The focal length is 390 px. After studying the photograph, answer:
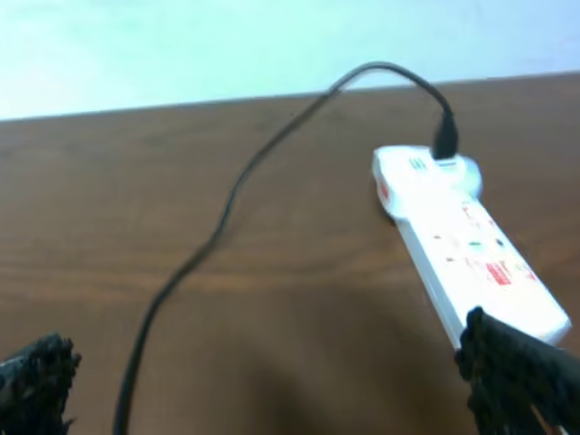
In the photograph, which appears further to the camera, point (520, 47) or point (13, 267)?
point (520, 47)

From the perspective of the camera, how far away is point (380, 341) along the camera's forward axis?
25.5 centimetres

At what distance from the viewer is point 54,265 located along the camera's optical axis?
1.015 ft

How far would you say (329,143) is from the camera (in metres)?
0.45

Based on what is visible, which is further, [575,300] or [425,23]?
[425,23]

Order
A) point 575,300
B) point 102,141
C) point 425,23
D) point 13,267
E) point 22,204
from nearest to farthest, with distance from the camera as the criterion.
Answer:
point 575,300
point 13,267
point 22,204
point 102,141
point 425,23

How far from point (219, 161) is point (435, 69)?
34.2 cm

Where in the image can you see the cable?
(202,253)

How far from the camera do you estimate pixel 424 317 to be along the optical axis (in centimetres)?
26.8

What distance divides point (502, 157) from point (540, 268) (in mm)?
155

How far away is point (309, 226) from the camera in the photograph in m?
0.34

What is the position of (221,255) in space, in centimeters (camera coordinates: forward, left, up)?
(31.6, 5.6, -3.1)

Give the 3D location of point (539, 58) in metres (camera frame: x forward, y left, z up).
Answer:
(0.566, -0.339, 0.217)

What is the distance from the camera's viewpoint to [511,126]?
46.8cm

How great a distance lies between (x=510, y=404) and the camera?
0.08 metres

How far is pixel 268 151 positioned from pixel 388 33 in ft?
0.80

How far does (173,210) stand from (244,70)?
0.880 feet

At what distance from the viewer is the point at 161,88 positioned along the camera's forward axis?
0.54m
